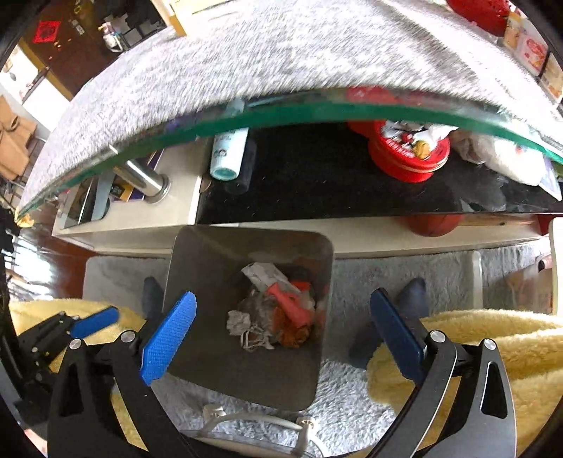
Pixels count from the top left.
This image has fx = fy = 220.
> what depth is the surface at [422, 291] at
0.360 m
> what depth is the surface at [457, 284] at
0.355 m
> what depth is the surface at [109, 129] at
0.112 m
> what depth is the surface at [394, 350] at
0.072 m
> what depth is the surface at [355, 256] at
0.402 m
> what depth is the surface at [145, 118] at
0.099 m
